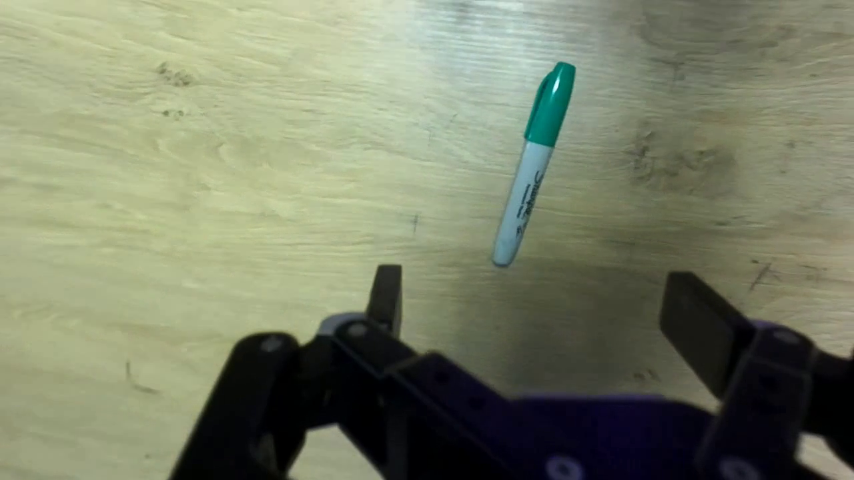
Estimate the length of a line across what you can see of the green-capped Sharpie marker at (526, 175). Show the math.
Physical span ≈ 14.4 cm
Edge pixels: (497, 265), (564, 63)
Apparent span = √((564 - 497)² + (265 - 63)²) = 213 px
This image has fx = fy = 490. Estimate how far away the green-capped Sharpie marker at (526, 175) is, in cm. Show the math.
Distance from the camera = focal length × physical span / apparent span = 490 × 14.4 / 213 = 33.1 cm
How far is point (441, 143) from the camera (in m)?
0.342
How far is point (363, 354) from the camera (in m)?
0.107
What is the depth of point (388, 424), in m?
0.099
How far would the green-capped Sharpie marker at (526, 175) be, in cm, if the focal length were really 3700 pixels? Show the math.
Distance from the camera = focal length × physical span / apparent span = 3700 × 14.4 / 213 = 250.1 cm
